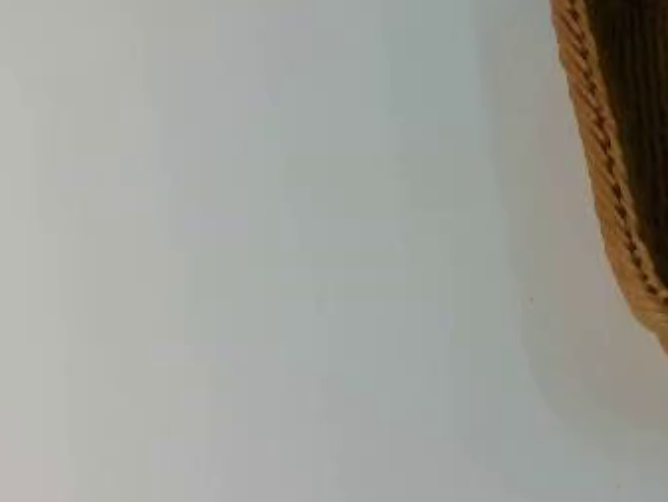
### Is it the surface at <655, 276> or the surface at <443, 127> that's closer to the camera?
the surface at <655, 276>

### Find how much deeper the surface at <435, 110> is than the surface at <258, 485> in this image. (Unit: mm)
136 mm

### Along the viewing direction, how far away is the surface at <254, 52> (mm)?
647 mm

